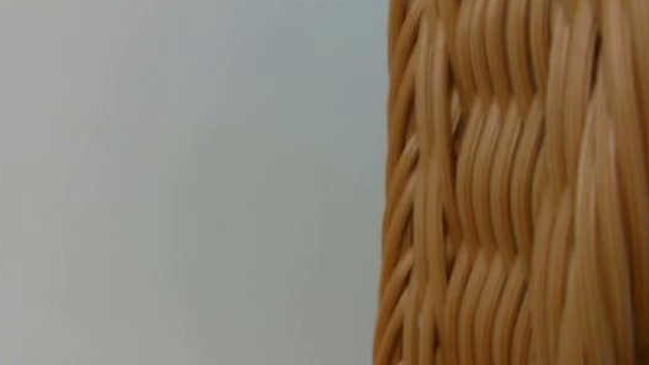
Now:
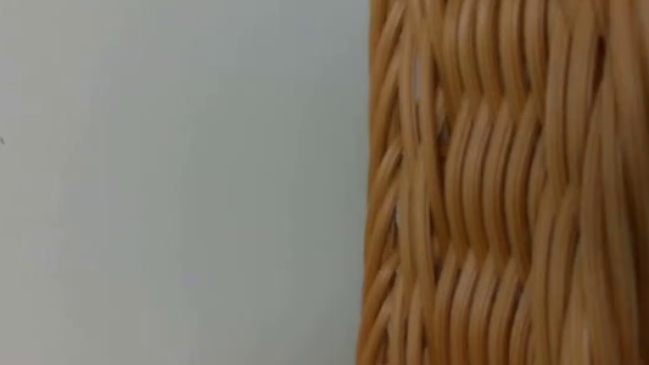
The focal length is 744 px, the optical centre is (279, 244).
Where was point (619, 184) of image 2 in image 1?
moved
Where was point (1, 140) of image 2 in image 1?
out of view
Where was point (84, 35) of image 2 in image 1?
out of view
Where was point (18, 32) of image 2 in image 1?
out of view
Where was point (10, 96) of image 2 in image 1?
out of view
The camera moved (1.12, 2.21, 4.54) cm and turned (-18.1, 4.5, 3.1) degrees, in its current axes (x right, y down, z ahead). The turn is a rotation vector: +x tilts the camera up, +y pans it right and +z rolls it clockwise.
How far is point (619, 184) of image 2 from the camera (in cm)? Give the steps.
Same point in image 1: it moved, so can't triangulate
Depth ≈ 8.6 cm
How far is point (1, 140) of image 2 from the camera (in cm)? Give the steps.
Same point in image 1: out of view, so can't triangulate
Depth ≈ 20.3 cm
